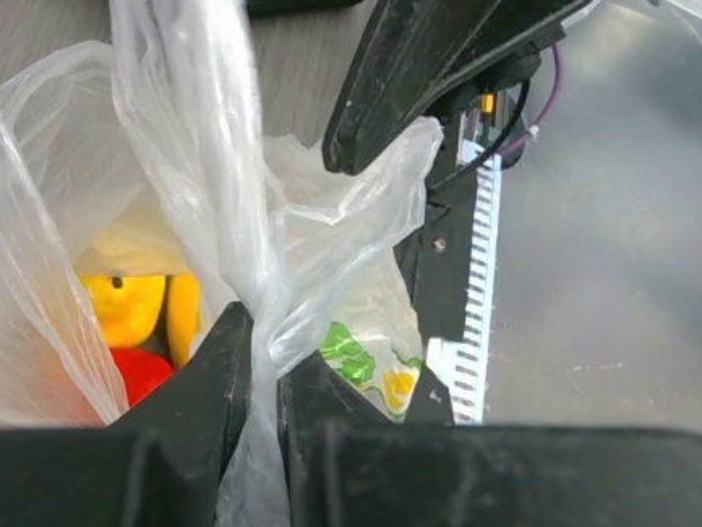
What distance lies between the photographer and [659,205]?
2.205ft

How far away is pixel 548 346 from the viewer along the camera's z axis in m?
0.562

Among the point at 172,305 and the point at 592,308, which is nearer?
the point at 172,305

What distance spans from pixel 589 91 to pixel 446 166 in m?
0.208

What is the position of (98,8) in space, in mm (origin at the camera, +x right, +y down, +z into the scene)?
(-179, -180, 469)

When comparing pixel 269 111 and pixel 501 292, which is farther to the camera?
pixel 501 292

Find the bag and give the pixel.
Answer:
[206,81]

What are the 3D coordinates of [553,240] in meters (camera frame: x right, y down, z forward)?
(0.164, -0.019, 0.598)

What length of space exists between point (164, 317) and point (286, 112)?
0.615 ft

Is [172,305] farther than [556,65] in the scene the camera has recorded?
No

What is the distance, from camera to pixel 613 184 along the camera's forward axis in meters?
0.652

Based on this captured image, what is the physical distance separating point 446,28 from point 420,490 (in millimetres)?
115

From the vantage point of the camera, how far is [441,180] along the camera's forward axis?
0.553m

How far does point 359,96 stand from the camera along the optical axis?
123 mm

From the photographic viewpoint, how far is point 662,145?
0.701m

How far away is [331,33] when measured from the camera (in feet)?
1.836

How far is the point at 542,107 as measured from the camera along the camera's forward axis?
2.099 feet

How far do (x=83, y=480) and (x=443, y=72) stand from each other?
0.129 meters
